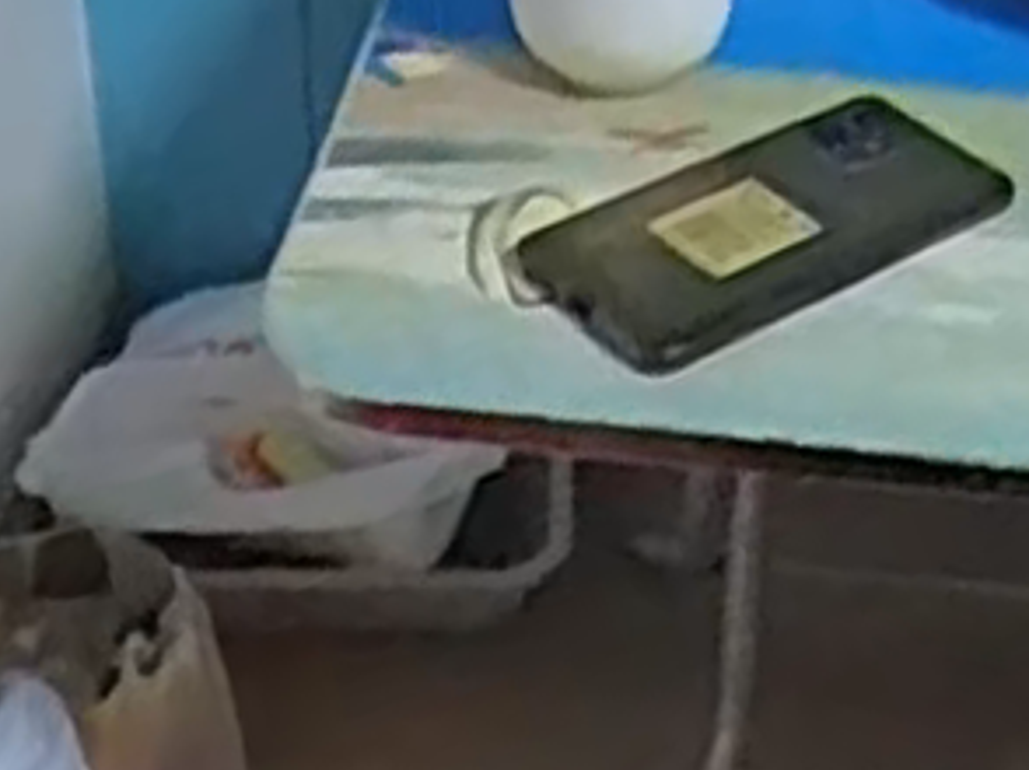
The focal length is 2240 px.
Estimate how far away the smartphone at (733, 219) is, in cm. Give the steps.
Opposite edges: (571, 320), (959, 143)
Actual size across the line of sight ≈ 13.9 cm
Apparent size = √((959 - 571)² + (320 - 143)²) = 426 px
Depth = focal length × actual size / apparent size = 2240 × 13.9 / 426 = 73.1 cm
